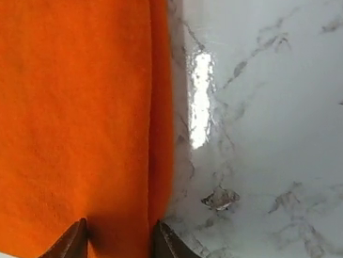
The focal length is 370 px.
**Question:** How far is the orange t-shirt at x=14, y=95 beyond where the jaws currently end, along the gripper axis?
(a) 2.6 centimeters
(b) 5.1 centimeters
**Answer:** b

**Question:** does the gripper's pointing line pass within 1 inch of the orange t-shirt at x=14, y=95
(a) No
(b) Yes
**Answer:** a

